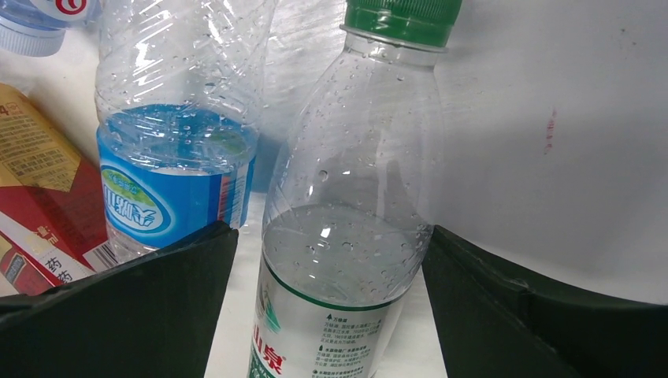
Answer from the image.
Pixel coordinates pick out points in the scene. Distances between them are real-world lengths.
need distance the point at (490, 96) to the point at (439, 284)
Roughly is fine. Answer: Looks like 3 inches.
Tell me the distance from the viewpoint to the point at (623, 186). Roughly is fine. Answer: 5 inches, roughly.
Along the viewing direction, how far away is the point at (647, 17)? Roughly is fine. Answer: About 4 inches.
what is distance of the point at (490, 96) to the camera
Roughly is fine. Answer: That's 5 inches.
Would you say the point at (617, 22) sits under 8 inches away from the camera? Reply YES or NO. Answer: YES
